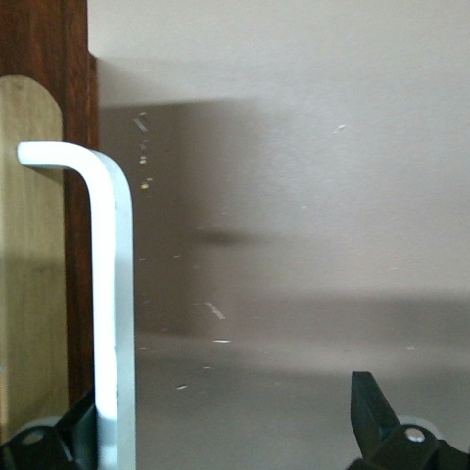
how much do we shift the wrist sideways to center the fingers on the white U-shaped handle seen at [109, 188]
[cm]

From here, 3.6 cm to the left.

